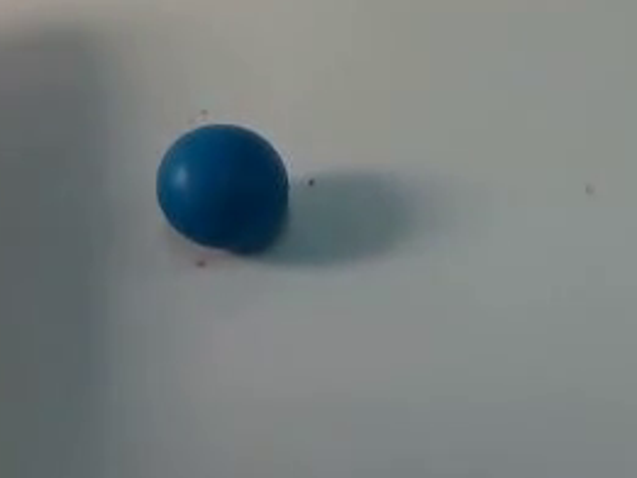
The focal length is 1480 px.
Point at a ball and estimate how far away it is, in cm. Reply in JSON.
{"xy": [223, 186], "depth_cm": 48.0}
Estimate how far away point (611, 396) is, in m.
0.46
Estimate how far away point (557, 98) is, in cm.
53.9
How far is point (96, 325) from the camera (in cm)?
50.0
